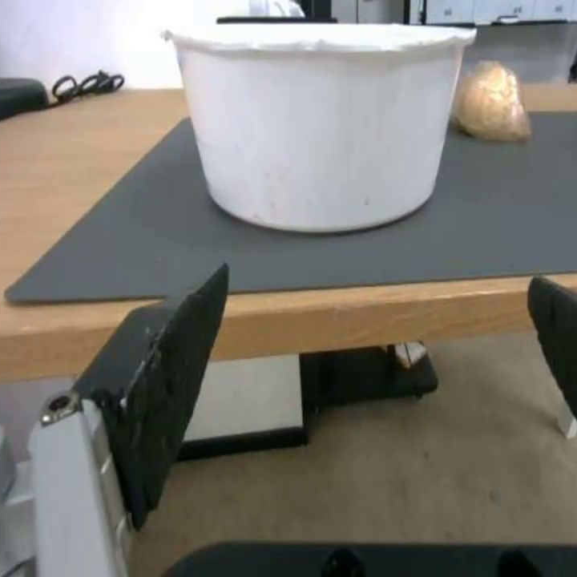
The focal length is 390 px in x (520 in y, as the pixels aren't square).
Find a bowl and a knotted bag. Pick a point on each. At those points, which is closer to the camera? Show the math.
Bowl: at (319, 119), depth ≈ 23.9 cm
Knotted bag: at (491, 102), depth ≈ 44.4 cm
Comparison: 23.9 < 44.4
Closer: bowl
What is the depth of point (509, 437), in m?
1.21
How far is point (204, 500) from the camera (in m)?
1.05
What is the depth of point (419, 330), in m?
0.25
